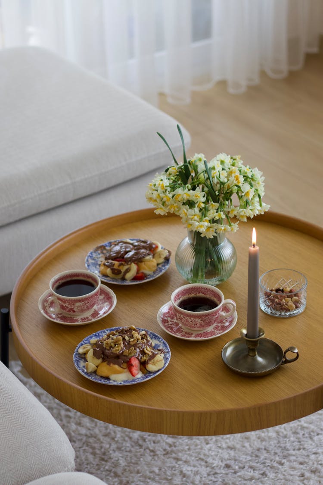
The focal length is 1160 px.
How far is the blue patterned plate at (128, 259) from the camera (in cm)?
229.6
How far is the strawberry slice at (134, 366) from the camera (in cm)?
201.0
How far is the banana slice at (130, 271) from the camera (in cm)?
225.6
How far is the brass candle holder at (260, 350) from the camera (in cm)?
202.9
